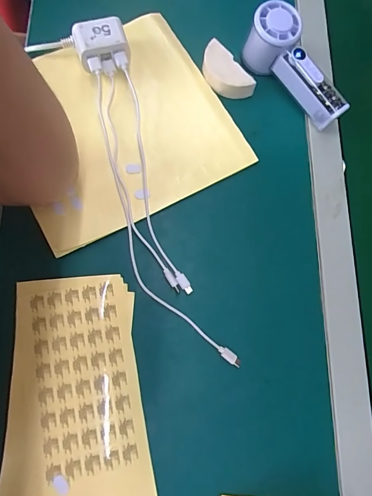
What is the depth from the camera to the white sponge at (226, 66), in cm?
40.9
